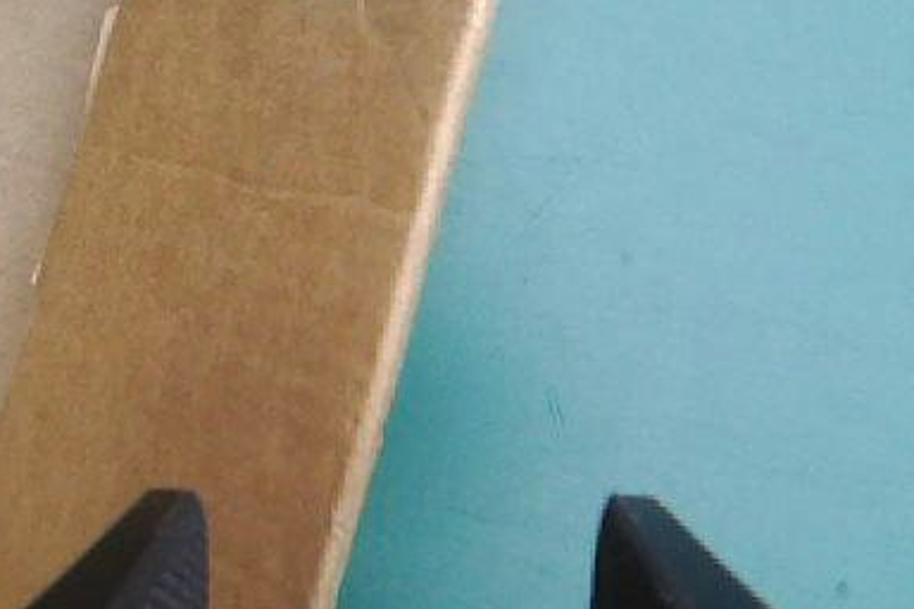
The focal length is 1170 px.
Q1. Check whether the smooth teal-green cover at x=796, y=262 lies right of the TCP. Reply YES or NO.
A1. YES

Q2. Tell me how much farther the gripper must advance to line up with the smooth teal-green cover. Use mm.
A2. 144

